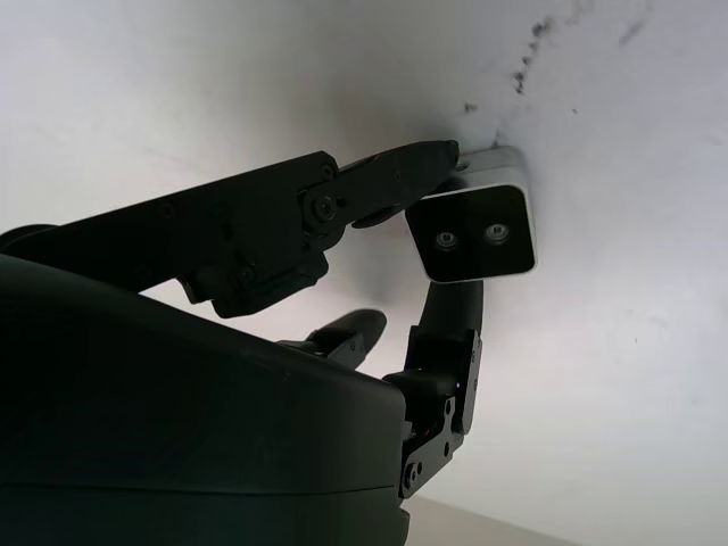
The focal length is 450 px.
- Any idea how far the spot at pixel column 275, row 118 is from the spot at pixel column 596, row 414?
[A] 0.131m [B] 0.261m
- B
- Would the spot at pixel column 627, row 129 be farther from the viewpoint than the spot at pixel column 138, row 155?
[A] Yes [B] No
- B
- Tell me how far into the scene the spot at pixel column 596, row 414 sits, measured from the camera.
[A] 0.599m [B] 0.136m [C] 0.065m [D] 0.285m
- D
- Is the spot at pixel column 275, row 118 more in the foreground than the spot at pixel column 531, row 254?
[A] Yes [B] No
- B
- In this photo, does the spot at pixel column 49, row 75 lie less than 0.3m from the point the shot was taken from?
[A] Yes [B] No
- A
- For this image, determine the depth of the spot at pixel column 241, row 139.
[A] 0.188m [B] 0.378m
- A
